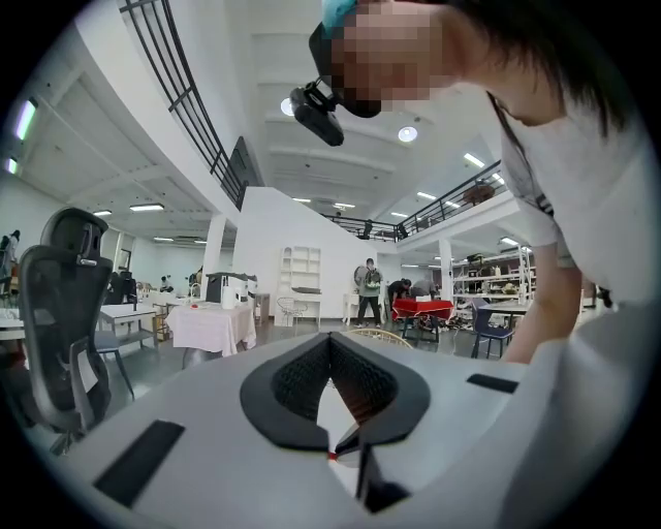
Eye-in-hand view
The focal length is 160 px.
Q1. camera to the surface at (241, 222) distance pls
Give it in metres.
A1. ~3.554m

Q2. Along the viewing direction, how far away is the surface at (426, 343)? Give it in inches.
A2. ~87.2in

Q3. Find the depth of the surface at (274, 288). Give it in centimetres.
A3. ~350.9cm

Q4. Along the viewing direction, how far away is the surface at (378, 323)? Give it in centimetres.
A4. ~362.2cm

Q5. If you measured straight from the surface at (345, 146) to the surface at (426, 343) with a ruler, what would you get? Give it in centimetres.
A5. ~568.2cm

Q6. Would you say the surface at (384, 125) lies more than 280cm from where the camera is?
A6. yes

